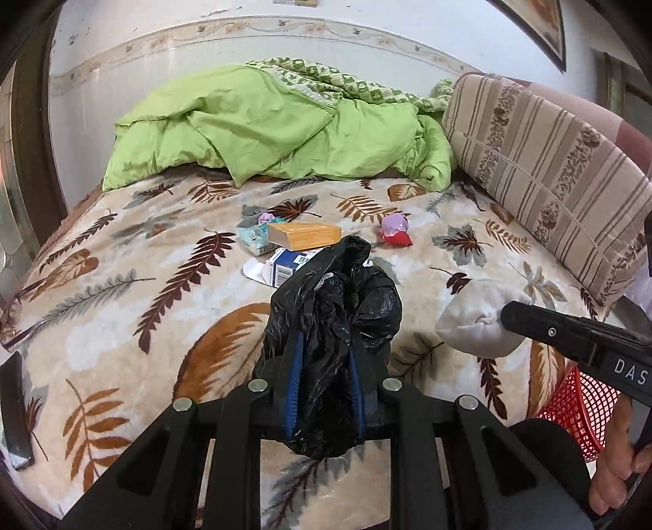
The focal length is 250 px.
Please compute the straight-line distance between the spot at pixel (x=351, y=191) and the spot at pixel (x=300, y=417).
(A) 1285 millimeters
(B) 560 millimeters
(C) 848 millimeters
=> B
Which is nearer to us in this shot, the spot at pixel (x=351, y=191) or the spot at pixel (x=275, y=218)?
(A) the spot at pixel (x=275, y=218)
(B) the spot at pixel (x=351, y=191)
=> A
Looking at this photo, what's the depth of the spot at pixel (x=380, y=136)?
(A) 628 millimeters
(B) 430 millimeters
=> A
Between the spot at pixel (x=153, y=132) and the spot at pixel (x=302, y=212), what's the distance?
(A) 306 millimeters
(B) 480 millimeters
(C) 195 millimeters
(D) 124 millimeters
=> B
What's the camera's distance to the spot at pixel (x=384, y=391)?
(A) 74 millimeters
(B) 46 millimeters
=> A
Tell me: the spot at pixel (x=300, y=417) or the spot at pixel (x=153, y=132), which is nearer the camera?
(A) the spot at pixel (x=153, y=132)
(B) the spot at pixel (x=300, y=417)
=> B
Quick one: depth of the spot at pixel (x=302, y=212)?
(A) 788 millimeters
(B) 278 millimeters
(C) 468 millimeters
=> C
